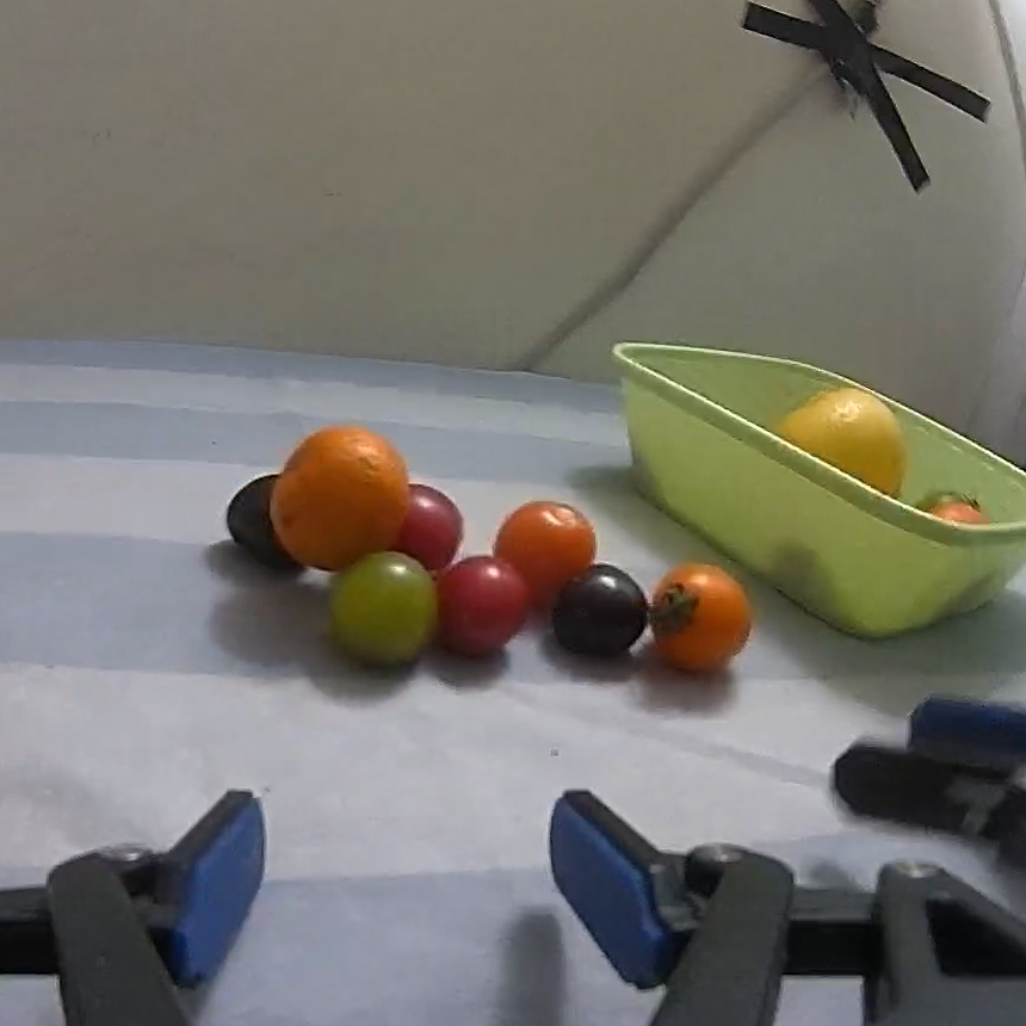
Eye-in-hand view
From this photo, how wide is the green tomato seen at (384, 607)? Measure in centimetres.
Around 2.5 cm across.
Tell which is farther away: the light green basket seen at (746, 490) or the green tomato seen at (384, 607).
Farther: the light green basket
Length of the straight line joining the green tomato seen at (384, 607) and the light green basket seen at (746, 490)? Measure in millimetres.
Estimated: 151 mm.
